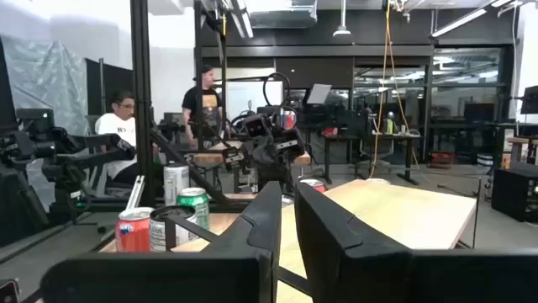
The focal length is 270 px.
[INFO] jaw tip to the red can at 133,223 distance: 0.381 m.
